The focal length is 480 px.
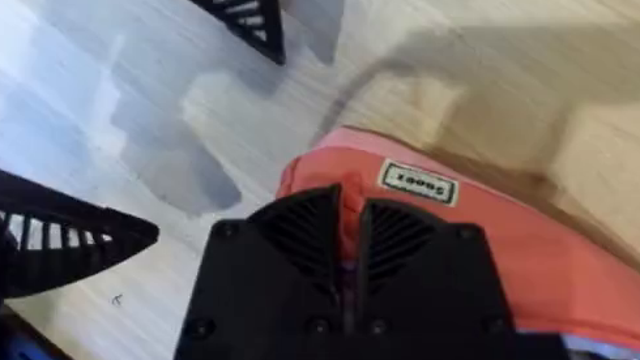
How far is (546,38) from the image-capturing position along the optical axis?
22.8 centimetres

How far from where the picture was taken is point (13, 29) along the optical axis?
30.5 centimetres

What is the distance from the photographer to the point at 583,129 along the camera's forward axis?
0.23m

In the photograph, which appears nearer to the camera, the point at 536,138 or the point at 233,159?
the point at 536,138

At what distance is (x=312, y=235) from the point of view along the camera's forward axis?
16.9 centimetres

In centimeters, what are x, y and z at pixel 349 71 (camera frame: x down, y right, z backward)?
(-5.9, 1.6, -25.6)

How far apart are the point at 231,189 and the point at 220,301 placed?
157 mm

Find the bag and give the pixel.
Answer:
(547, 271)

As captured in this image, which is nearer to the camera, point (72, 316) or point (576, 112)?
point (576, 112)

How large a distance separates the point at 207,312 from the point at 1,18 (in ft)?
0.91

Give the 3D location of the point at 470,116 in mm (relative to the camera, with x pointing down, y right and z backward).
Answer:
(-33, 79, -246)

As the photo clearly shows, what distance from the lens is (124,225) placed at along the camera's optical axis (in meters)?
0.21

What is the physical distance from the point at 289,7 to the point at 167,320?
216mm

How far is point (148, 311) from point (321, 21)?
220 mm

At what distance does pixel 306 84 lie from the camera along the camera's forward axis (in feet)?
0.87

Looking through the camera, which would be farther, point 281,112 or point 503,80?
point 281,112

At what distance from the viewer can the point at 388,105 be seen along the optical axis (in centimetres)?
25.5

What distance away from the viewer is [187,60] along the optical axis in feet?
0.92
